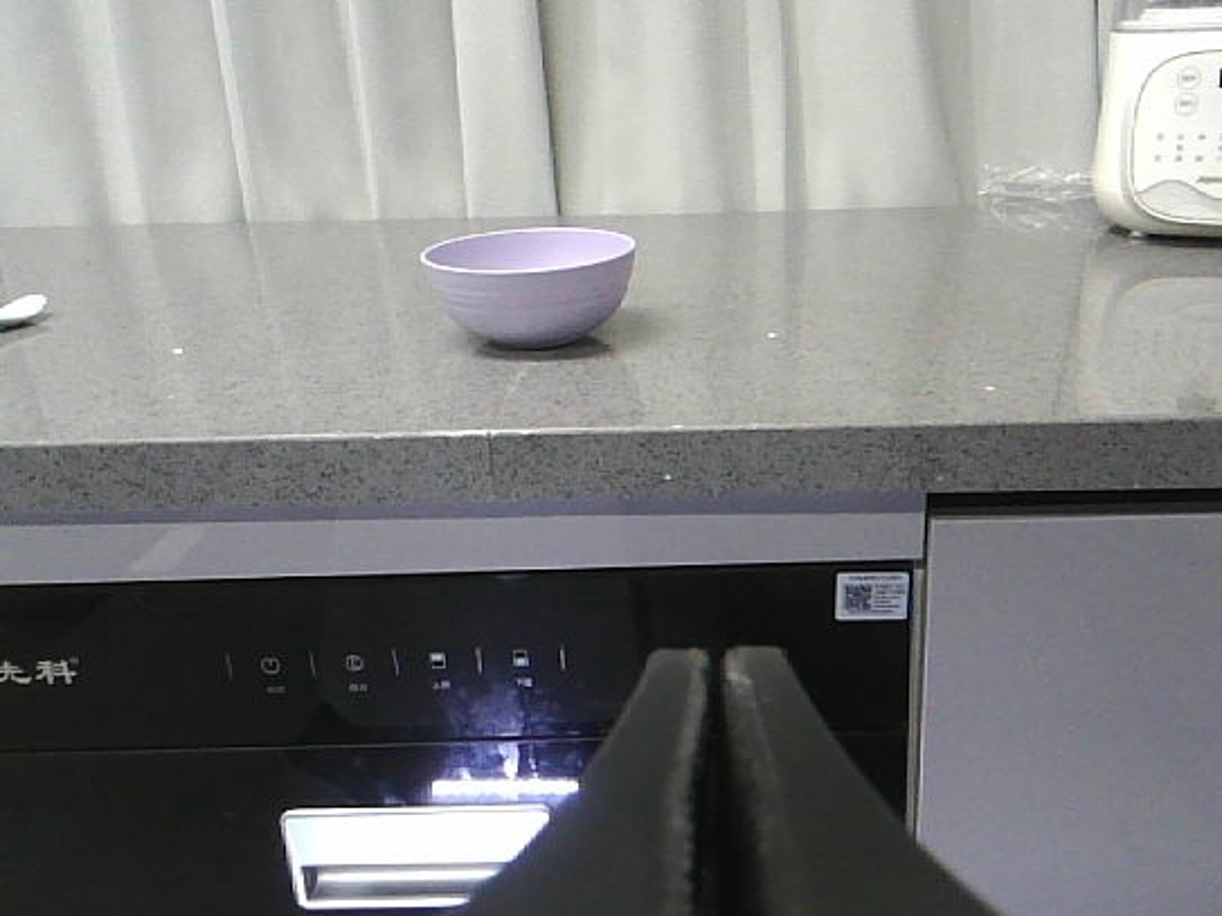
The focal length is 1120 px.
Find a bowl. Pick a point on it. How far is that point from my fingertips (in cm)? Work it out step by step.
Where the fingertips would meet: pixel (719, 737), depth ≈ 12.0 cm
Bowl: pixel (523, 286), depth ≈ 64.8 cm
Ahead = object depth − fingertip depth = 64.8 − 12.0 = 52.8 cm
Right of the fingertips ≈ -11.3 cm
Down from the fingertips ≈ -12.8 cm
Distance = √(ahead² + right² + down²) = √(52.8² + (-11.3)² + (-12.8)²) = 55.5 cm
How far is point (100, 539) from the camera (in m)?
0.606
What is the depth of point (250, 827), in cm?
68.3
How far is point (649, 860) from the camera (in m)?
0.077
